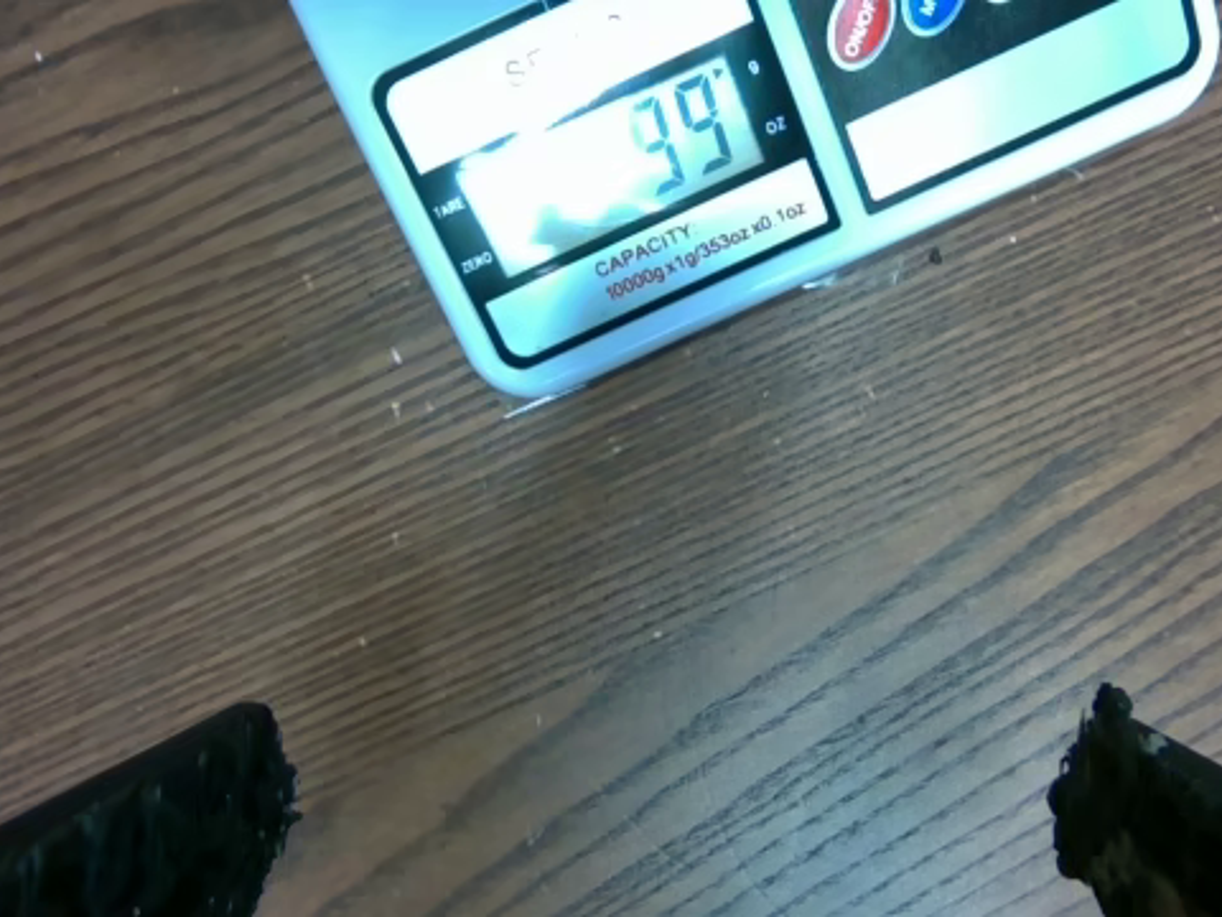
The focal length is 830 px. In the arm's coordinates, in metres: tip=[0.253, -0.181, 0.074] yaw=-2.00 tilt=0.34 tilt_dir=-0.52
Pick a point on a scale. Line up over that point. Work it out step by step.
Scale: pixel (647, 156)
Where the gripper would land: (676, 571)
Gap right in the picture ≈ -0.006 m
Gap up in the picture ≈ 0.081 m
Picture right, in the arm's axes = (cos(yaw), sin(yaw)) = (cos(-2.00), sin(-2.00)) = (-0.416, -0.909)
Picture up, in the arm's axes = (-sin(yaw), cos(yaw)) = (0.909, -0.416)
Move = gap right * picture right + gap up * picture up = -0.006 * (-0.416, -0.909) + 0.081 * (0.909, -0.416) = (0.076, -0.028) m
New position = tip + move = (0.253, -0.181) + (0.076, -0.028) = (0.329, -0.209) m
Distance to move = sqrt(0.076^2 + (-0.028)^2) = 0.081 m
Lined up before moving (within 0.02 m)? 0.081 >= 0.02, so no
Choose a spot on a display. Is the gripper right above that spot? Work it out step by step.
Display: pixel (579, 177)
Where the gripper would land: (676, 571)
Gap right in the picture ≈ -0.019 m
Gap up in the picture ≈ 0.077 m
Picture right, in the arm's axes = (cos(yaw), sin(yaw)) = (cos(-2.00), sin(-2.00)) = (-0.416, -0.909)
Picture up, in the arm's axes = (-sin(yaw), cos(yaw)) = (0.909, -0.416)
Move = gap right * picture right + gap up * picture up = -0.019 * (-0.416, -0.909) + 0.077 * (0.909, -0.416) = (0.078, -0.015) m
New position = tip + move = (0.253, -0.181) + (0.078, -0.015) = (0.331, -0.196) m
Distance to move = sqrt(0.078^2 + (-0.015)^2) = 0.079 m
Lined up (within 0.02 m)? 0.079 >= 0.02, so no
